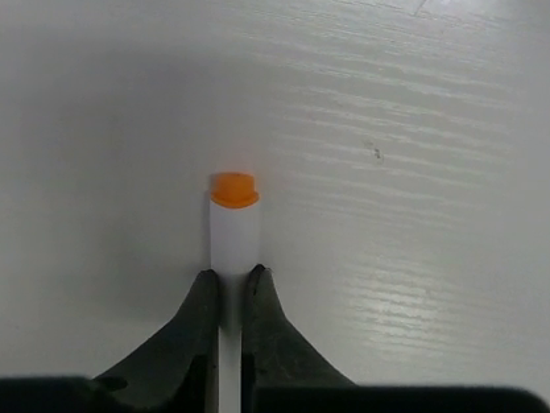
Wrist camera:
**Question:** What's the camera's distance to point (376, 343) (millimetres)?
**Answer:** Point (376, 343) sits about 160 millimetres away.

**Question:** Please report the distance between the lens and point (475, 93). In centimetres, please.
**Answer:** About 14.0 centimetres from the camera.

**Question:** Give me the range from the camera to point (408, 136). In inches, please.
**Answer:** 5.6 inches.

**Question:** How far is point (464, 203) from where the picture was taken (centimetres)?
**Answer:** Approximately 14.8 centimetres.

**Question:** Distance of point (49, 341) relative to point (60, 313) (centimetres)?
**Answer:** I get 1.0 centimetres.

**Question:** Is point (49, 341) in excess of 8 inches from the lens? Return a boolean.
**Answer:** false

